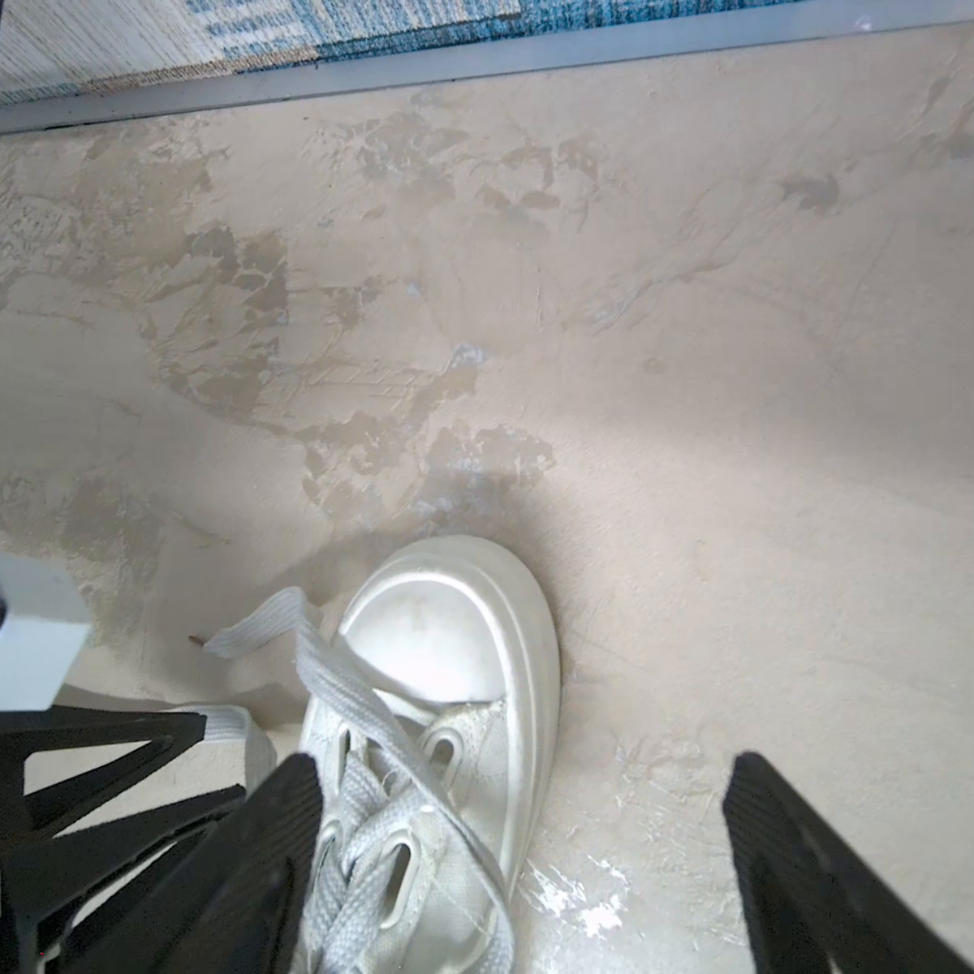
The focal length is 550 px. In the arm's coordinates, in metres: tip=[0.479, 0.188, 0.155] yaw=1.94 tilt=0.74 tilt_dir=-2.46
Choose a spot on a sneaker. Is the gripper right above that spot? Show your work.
Sneaker: pixel (432, 681)
Where the gripper would land: (609, 690)
Offset right in the picture ≈ -0.053 m
Offset up in the picture ≈ 0.008 m
Picture right, in the arm's axes = (cos(yaw), sin(yaw)) = (cos(1.94), sin(1.94)) = (-0.361, 0.933)
Picture up, in the arm's axes = (-sin(yaw), cos(yaw)) = (-0.933, -0.361)
Move = offset right × picture right + offset up × picture up = -0.053 × (-0.361, 0.933) + 0.008 × (-0.933, -0.361) = (0.012, -0.052) m
Goal = tip + move = (0.479, 0.188) + (0.012, -0.052) = (0.491, 0.136) m
Distance to move = √(0.012² + (-0.052)²) = 0.053 m
Lined up (within 0.02 m)? 0.053 ≥ 0.02, so no
